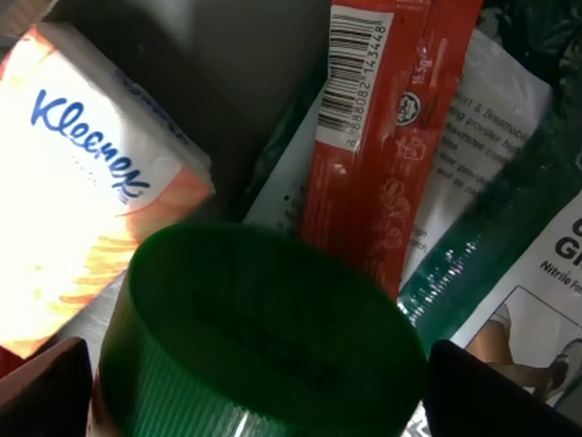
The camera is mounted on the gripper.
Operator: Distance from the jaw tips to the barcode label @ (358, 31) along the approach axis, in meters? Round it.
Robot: 0.04 m
